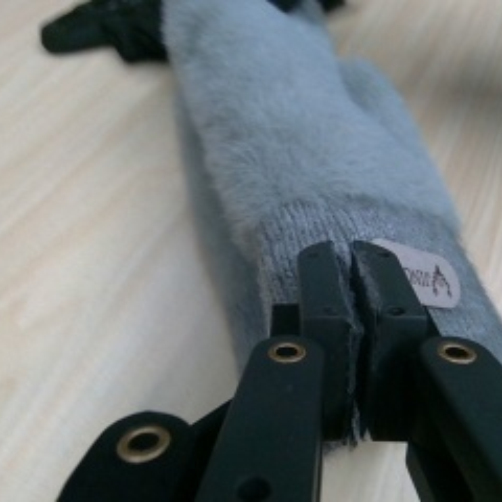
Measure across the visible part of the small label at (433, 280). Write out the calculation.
True size ≈ 2.6 cm
Edges: (405, 244), (454, 307)
Apparent size = √((454 - 405)² + (307 - 244)²) = 80 px
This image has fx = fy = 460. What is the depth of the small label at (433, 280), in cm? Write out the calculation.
Depth = focal length · true size / apparent size = 460 · 2.6 / 80 = 14.9 cm
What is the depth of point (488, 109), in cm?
31.3
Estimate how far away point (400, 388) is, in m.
0.081
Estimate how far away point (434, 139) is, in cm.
29.0
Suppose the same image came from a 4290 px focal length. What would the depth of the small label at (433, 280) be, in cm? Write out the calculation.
Depth = focal length · true size / apparent size = 4290 · 2.6 / 80 = 139.4 cm
